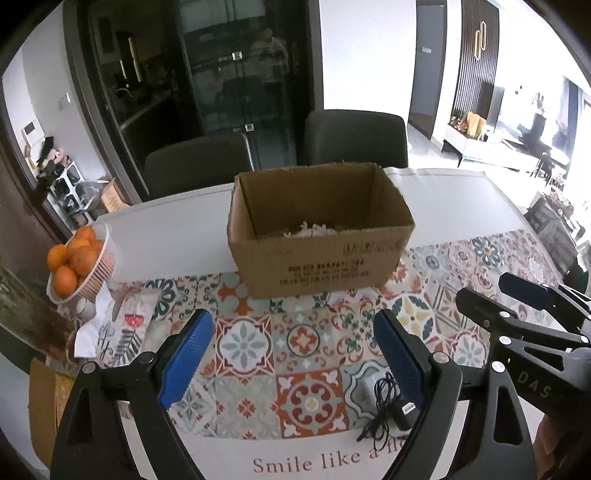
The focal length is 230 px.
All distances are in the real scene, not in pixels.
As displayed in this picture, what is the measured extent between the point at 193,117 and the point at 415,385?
1.61 metres

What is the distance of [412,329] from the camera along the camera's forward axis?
0.32 meters

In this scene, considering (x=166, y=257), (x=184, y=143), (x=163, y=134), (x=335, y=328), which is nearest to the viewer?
(x=335, y=328)

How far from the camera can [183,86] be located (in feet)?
3.29

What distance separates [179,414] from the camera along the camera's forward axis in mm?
252

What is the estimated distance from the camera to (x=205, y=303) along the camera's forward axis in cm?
37.5

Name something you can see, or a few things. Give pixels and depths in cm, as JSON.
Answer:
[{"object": "charger", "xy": [401, 410], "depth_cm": 21.6}]

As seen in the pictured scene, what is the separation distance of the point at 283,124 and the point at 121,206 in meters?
1.40

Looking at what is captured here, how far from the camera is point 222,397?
0.896 feet

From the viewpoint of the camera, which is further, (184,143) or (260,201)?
(184,143)

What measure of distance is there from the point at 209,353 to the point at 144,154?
2.15 m

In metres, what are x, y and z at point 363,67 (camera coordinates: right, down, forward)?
(0.407, -1.063, 0.949)

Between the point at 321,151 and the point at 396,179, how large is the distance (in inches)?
11.29

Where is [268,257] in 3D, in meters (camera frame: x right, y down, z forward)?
(-0.030, 0.008, 0.278)

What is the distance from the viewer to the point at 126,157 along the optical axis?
4.340ft

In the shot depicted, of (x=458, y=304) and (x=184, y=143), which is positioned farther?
(x=184, y=143)

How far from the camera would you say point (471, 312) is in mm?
108

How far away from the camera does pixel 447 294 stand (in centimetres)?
34.5
